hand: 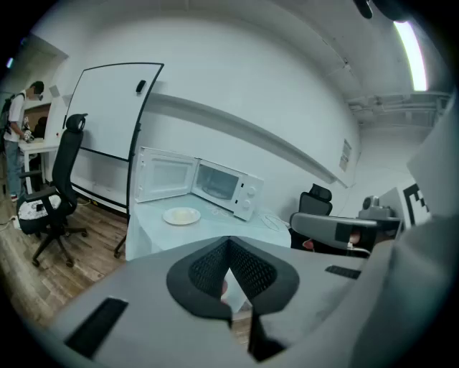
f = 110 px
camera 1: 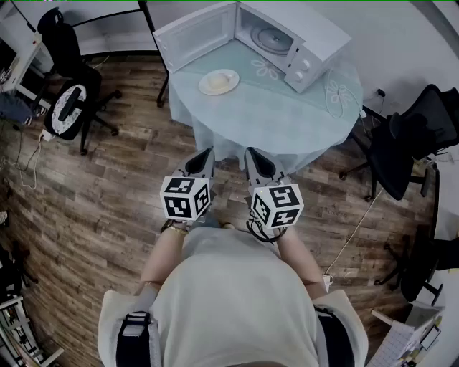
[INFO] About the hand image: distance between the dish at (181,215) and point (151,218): 127 mm.
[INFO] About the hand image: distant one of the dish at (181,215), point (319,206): Point (319,206).
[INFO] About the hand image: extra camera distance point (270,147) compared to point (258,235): 711 mm.
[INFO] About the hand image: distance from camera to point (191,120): 988 mm.
